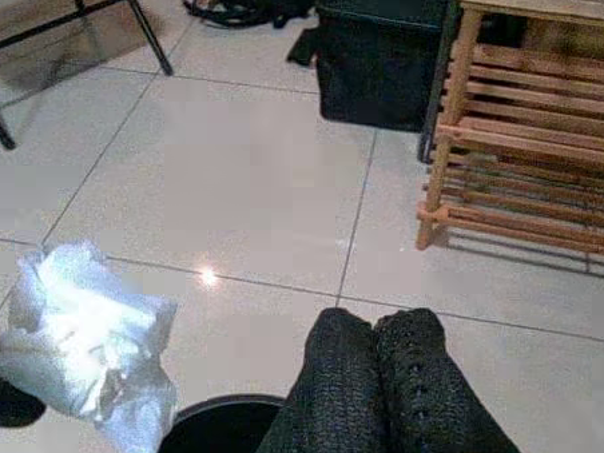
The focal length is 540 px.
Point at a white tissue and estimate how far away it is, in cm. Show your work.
Location: (82, 346)
Edges: (14, 292), (174, 389)
Apparent span = sqrt((174 - 14)**2 + (389 - 292)**2) = 187 px
True span ~ 6.4 cm
Distance = focal length * true span / apparent span = 540 * 6.4 / 187 = 18.5 cm
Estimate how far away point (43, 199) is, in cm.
101.6
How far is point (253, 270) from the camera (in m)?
0.92
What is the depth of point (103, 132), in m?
1.12
